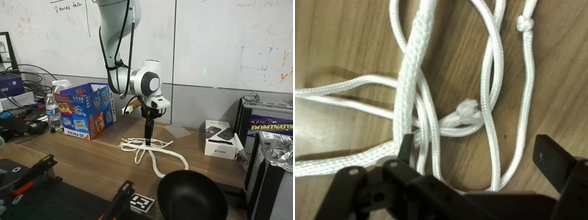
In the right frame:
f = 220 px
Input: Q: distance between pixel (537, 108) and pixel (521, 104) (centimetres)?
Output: Around 1.4 centimetres
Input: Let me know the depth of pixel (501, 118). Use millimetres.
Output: Around 183 millimetres
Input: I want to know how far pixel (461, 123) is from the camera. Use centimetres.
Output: Around 17.4 centimetres
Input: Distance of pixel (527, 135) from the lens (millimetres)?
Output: Around 187 millimetres
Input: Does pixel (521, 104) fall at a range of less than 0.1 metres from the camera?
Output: No
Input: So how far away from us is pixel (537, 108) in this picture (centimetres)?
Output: Around 18.0 centimetres
